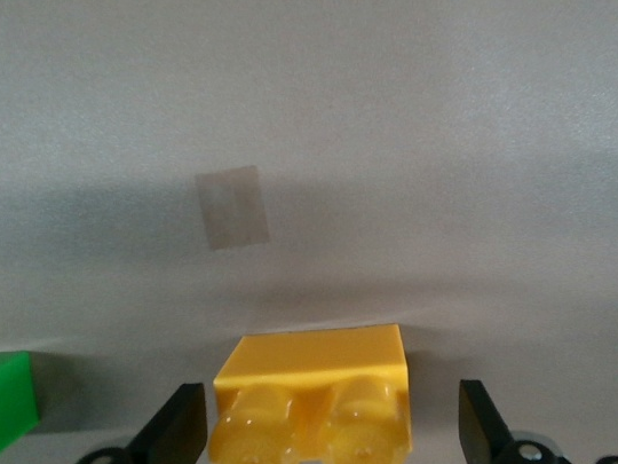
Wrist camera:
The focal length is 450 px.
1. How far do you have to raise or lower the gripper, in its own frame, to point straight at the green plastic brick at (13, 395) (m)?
down by 0.003 m
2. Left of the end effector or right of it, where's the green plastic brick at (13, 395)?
left
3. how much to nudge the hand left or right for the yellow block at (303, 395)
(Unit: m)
left by 0.009 m
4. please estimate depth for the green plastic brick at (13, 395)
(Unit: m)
approx. 0.167 m
